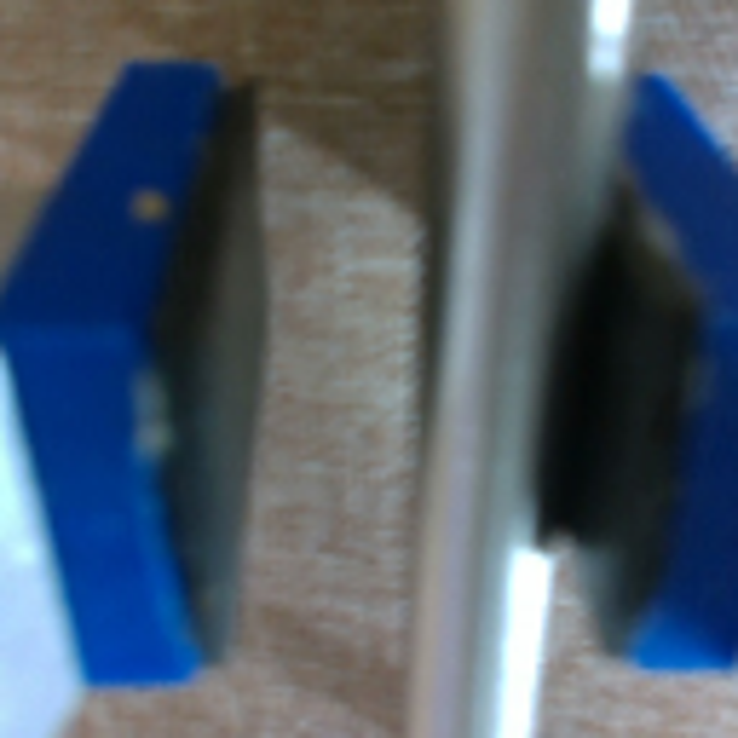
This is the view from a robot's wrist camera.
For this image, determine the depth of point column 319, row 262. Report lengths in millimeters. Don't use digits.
Eighty-four millimetres

